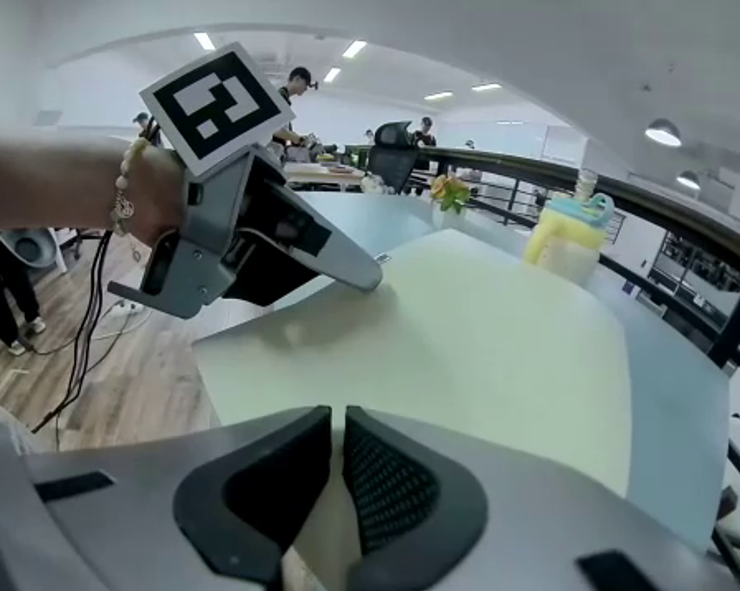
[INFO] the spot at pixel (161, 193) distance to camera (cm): 11.0
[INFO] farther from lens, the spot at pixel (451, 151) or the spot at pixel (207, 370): spot at pixel (451, 151)
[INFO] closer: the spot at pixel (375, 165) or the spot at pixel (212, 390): spot at pixel (212, 390)
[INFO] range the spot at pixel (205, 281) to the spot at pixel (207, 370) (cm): 5.4
